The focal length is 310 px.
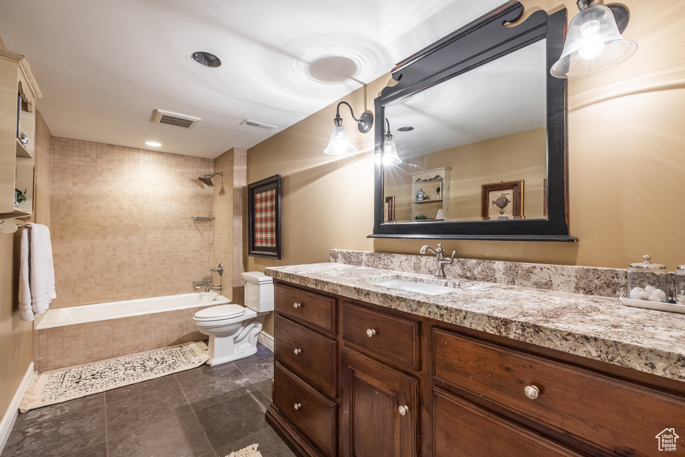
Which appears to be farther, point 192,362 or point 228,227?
point 228,227

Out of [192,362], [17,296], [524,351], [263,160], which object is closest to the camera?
[524,351]

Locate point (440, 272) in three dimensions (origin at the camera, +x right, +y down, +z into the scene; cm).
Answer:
(50, 23, 158)

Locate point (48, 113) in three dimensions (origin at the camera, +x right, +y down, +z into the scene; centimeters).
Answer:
(-259, -101, 270)

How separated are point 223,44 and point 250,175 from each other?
2158 mm

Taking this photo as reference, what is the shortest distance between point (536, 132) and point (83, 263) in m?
4.51

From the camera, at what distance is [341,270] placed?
1.90 m

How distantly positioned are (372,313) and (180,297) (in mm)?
3592

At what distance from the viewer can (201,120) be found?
9.40ft

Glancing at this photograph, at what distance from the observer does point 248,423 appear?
2.05m

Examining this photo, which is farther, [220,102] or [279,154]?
[279,154]

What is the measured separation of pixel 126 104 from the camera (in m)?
2.51

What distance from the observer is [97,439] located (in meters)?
1.90

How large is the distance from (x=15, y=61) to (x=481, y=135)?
221 cm

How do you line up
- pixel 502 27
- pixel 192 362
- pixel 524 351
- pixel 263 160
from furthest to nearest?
pixel 263 160
pixel 192 362
pixel 502 27
pixel 524 351

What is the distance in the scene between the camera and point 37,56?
1.82m

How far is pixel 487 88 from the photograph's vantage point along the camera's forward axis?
4.97 ft

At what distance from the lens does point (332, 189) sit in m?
2.50

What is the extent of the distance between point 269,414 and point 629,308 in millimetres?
2008

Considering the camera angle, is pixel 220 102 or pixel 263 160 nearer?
pixel 220 102

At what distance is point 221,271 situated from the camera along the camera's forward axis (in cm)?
412

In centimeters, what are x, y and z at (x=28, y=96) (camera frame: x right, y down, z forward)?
(-164, -69, 160)

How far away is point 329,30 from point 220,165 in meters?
3.11
